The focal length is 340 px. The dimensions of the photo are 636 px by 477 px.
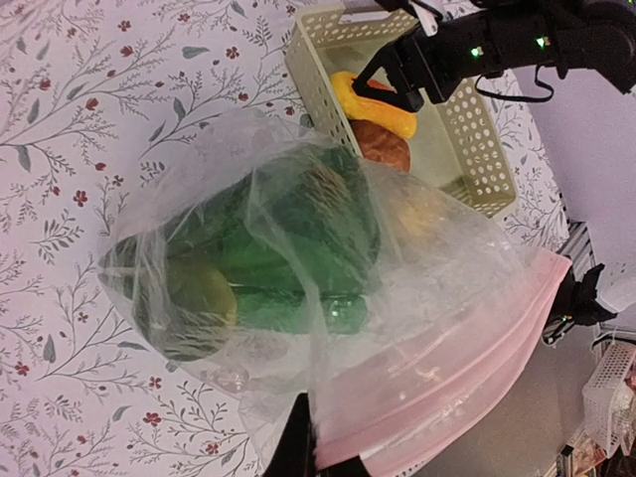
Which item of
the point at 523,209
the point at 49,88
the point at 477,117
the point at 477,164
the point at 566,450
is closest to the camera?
the point at 49,88

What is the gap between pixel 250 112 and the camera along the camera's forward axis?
0.352m

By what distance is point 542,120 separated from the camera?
55.9 cm

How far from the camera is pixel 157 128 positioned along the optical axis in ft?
1.059

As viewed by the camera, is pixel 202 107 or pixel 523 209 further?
pixel 523 209

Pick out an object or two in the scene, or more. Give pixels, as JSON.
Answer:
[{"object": "pink zipper", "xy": [447, 389]}]

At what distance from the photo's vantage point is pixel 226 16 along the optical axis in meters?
0.349

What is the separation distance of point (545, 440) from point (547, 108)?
70.0cm

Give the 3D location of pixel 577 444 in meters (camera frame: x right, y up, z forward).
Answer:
(0.687, -0.550, 0.579)

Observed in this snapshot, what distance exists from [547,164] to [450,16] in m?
0.407

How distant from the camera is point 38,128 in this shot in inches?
10.86

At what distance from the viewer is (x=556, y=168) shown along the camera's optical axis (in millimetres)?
587

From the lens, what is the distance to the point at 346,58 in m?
0.396

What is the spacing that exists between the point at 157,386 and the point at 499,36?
1.501 ft

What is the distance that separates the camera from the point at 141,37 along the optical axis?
0.316 meters

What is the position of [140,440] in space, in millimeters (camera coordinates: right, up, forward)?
(-196, -232, 298)

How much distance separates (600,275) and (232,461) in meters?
0.574

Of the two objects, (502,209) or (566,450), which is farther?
(566,450)
